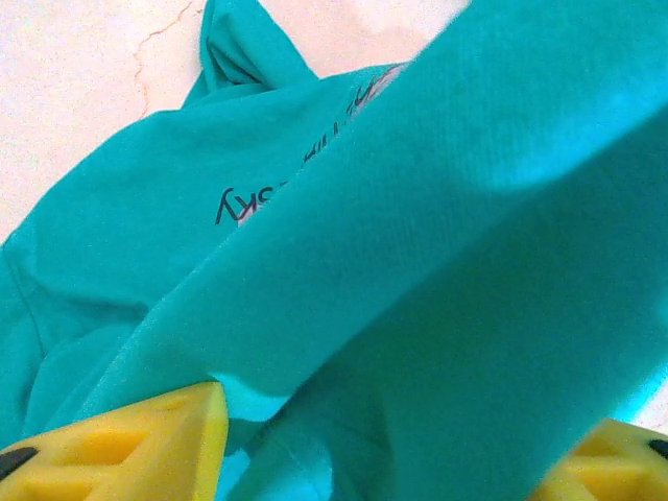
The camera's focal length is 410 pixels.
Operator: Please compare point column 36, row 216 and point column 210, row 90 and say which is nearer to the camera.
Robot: Point column 36, row 216, I think.
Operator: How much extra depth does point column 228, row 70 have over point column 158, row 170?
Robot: My estimate is 0.045 m.
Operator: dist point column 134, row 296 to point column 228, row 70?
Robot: The distance is about 0.166 m.
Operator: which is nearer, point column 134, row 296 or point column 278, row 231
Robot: The nearer one is point column 278, row 231.
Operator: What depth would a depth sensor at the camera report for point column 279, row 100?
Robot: It's roughly 0.246 m from the lens.
